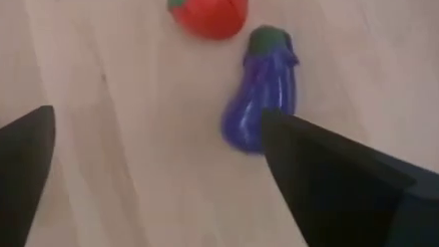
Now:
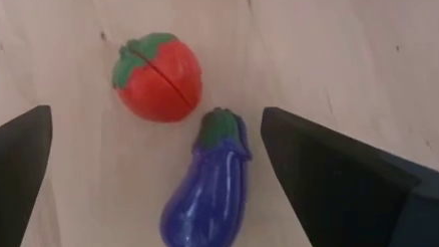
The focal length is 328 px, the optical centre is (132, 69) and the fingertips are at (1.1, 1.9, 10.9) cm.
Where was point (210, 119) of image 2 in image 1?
[259, 34]
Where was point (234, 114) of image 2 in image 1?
[279, 29]
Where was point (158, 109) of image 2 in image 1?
[212, 26]
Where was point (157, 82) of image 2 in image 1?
out of view
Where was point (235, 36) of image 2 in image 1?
out of view
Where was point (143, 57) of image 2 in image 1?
out of view
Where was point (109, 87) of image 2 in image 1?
[162, 16]
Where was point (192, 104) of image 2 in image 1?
[242, 22]
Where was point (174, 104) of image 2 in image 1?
[228, 18]
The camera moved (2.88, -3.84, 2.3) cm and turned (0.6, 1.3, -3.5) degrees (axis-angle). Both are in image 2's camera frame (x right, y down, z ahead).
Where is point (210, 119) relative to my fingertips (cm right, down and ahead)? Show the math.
Same point in image 1: (259, 34)
Lens distortion: small
Without the rotation = (259, 34) rotated by (-0.6, -1.3, 3.5) degrees = (252, 45)
Parallax in y = 45 - 119 = -74 px
Pixels from centre = 45 - 69 = -24 px
Depth = (focal length × move down - pixels from centre × move ahead) / parallax = (328 × (-3.84) - (-24) × 2.3) / (-74) = (-1259.52 - (-55.2)) / (-74) = -1204.32 / (-74) = 16.3 cm
Right of the camera = (x - centre x) × depth / focal length = (210 - 132) × 16.3 / 328 = 3.9 cm
Down from the camera = (y - centre y) × depth / focal length = (119 - 69) × 16.3 / 328 = 2.5 cm
From the fingertips = (right, down, depth) - fingertips = (3.9, 2.5, 16.3) - (1.1, 1.9, 10.9) = (2.8, 0.6, 5.4) cm
Would the fingertips close on that exact spot? no
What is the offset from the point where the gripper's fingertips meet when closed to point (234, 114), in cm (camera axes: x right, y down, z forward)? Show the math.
Same point in image 1: (279, 29)
Lens distortion: small
Without the rotation = (279, 29) rotated by (-0.6, -1.3, 3.5) degrees = (272, 42)
Parallax in y = 42 - 114 = -72 px
Pixels from centre = 42 - 69 = -27 px
Depth = (focal length × move down - pixels from centre × move ahead) / parallax = (328 × (-3.84) - (-27) × 2.3) / (-72) = (-1259.52 - (-62.1)) / (-72) = -1197.42 / (-72) = 16.6 cm
Right of the camera = (x - centre x) × depth / focal length = (234 - 132) × 16.6 / 328 = 5.2 cm
Down from the camera = (y - centre y) × depth / focal length = (114 - 69) × 16.6 / 328 = 2.3 cm
From the fingertips = (right, down, depth) - fingertips = (5.2, 2.3, 16.6) - (1.1, 1.9, 10.9) = (4.1, 0.4, 5.7) cm
Would the fingertips close on that exact spot? no
